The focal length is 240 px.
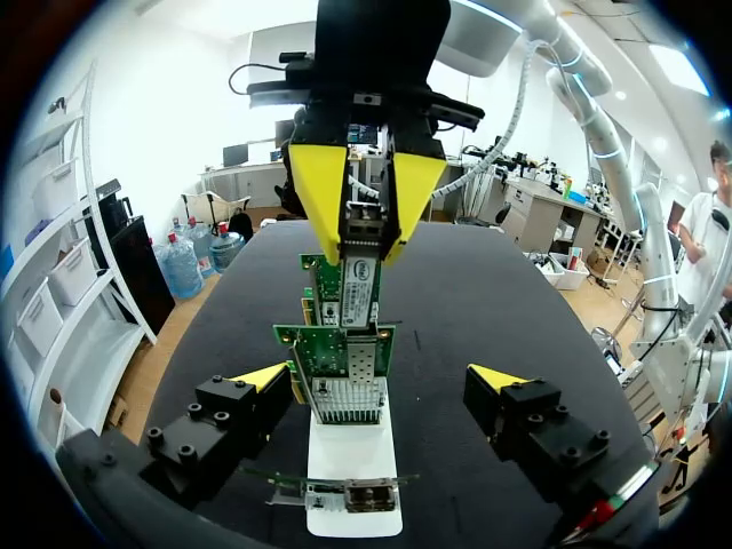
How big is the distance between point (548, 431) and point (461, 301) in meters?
0.347

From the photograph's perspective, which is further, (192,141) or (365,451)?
(192,141)

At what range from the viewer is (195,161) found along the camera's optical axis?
181.9 centimetres

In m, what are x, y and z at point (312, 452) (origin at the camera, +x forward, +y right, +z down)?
(0.177, -0.060, 0.162)

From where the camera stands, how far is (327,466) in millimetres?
167

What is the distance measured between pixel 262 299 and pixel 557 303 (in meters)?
0.549

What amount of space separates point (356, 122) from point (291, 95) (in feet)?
0.158

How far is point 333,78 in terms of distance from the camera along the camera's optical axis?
106 millimetres

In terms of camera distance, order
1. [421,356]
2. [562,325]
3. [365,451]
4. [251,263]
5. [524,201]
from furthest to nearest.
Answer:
1. [524,201]
2. [251,263]
3. [562,325]
4. [421,356]
5. [365,451]

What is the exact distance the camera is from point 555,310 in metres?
0.367

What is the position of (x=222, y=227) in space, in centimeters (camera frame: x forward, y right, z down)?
(131.2, -101.1, -34.4)

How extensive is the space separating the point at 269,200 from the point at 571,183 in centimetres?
348.5

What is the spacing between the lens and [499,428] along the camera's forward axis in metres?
0.065

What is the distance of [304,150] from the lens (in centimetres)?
10.3

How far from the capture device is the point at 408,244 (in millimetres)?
537

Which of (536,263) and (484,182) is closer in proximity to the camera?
(536,263)

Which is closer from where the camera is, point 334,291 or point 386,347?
point 386,347

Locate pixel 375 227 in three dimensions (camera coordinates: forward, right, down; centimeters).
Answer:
(9.9, -0.1, -2.2)

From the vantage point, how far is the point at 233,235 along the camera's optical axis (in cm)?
138.5

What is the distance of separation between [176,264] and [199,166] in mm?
1474

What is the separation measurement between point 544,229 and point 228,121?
3771mm

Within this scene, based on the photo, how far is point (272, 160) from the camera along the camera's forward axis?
6.799 feet

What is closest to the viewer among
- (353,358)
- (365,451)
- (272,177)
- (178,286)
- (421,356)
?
(353,358)
